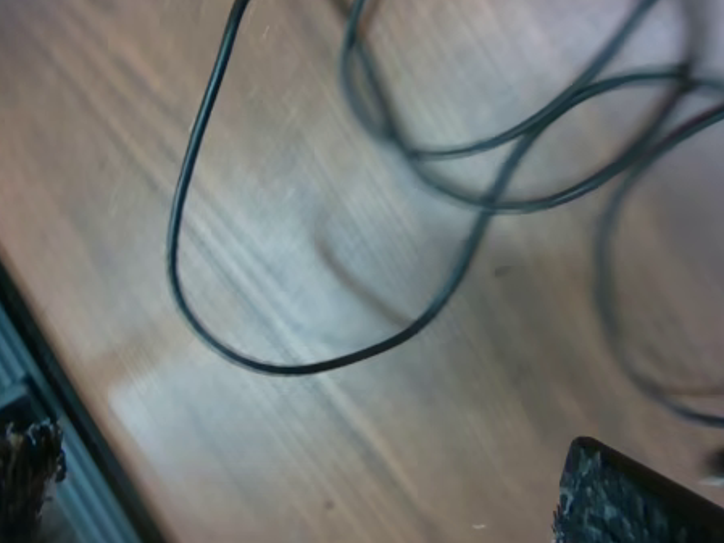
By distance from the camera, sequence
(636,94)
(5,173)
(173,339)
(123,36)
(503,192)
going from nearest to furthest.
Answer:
1. (636,94)
2. (503,192)
3. (123,36)
4. (173,339)
5. (5,173)

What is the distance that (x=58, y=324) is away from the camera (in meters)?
0.360

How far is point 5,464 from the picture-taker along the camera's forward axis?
0.250 ft

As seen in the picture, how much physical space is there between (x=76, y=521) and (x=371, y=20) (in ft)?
1.303

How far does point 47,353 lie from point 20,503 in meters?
0.335

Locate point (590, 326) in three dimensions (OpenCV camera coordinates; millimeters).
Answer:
(97, 24, 235)

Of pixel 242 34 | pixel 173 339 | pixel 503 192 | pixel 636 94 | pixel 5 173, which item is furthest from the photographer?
pixel 5 173

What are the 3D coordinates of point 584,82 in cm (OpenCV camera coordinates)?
(8.7, -7.4, 21.4)

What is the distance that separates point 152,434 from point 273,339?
0.434 ft

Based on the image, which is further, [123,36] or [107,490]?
[107,490]

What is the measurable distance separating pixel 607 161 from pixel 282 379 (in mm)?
196

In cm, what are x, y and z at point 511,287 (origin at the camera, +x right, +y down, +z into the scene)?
(6.7, 0.7, 24.2)

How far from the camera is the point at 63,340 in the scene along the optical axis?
1.188ft

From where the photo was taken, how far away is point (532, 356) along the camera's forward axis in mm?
246

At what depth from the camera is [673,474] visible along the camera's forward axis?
0.237 m

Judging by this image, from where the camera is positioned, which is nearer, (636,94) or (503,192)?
(636,94)

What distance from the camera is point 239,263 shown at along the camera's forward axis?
0.292 meters

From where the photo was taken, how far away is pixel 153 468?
357 mm

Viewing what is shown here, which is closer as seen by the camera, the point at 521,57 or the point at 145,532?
the point at 521,57

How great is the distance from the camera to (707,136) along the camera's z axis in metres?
0.205

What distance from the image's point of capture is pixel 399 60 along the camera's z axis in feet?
0.775

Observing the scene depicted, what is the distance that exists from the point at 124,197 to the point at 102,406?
0.523 feet

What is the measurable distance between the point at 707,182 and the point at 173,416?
1.033 ft
